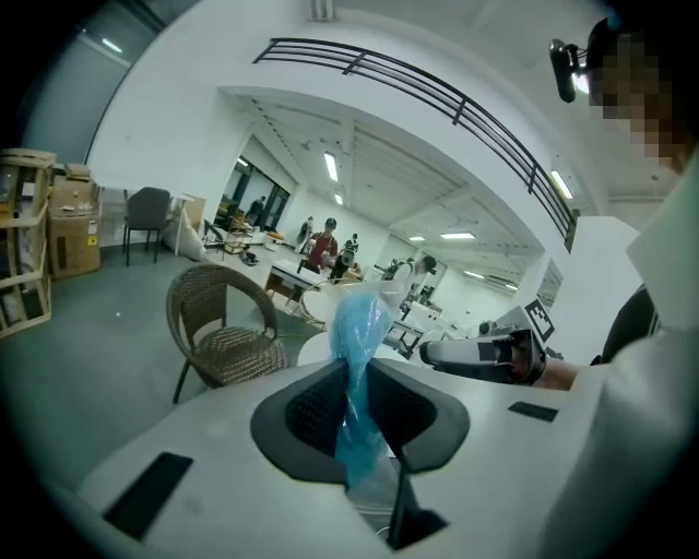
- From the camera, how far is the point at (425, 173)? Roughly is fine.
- Around 226 centimetres.
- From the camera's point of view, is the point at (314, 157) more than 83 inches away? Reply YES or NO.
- YES.
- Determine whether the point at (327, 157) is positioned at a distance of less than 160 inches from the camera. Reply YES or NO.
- YES.
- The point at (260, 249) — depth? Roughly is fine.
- Around 439 centimetres.
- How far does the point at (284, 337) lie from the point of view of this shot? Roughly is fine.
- Around 136 centimetres.
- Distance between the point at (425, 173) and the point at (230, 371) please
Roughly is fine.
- Around 316 centimetres.
